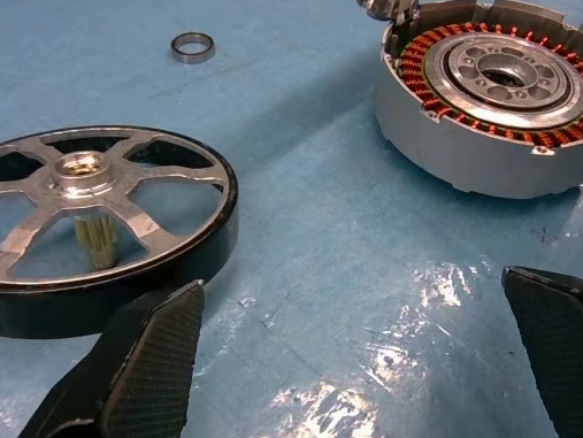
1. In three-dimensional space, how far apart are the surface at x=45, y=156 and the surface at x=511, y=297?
roughly 135 millimeters
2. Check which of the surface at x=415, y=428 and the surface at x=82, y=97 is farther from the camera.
the surface at x=82, y=97
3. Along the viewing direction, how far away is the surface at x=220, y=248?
roughly 123 millimeters
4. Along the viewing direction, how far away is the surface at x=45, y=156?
roughly 140 millimeters
